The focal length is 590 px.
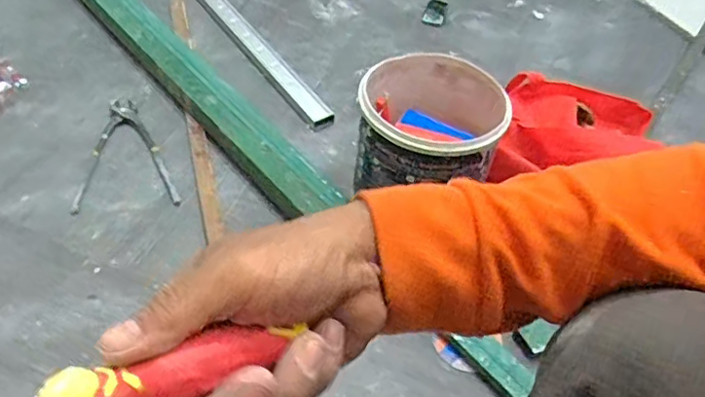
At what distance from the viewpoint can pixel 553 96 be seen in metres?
0.888

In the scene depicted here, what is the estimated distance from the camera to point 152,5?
1193mm

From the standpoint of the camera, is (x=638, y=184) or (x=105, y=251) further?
(x=105, y=251)

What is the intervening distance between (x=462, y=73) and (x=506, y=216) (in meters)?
0.530

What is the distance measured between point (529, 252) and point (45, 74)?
96.8 centimetres

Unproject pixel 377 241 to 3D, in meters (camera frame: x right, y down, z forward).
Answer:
(0.012, 0.020, 0.276)

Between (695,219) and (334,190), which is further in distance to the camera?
(334,190)

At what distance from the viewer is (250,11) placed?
1.192 metres

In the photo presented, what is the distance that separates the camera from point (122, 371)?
22.8 cm

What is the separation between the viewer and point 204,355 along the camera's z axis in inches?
9.45

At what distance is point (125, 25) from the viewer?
104.5cm

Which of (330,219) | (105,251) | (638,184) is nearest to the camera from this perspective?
(330,219)

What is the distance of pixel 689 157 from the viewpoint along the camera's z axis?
309 mm

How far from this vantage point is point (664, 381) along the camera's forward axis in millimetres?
260

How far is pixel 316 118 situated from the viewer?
94.2cm

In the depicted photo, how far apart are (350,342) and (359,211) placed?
6.1 cm

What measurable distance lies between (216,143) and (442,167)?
37.8 centimetres

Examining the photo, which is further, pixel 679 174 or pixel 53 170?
pixel 53 170

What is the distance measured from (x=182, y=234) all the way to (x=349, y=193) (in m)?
0.235

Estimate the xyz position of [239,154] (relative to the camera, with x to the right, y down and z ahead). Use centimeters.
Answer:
(-16.5, -6.4, 86.3)

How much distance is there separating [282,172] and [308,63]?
11.62 inches

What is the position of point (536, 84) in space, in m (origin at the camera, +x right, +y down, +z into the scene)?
(0.272, -0.170, 0.881)

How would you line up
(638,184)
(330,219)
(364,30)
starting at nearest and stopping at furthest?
(330,219)
(638,184)
(364,30)
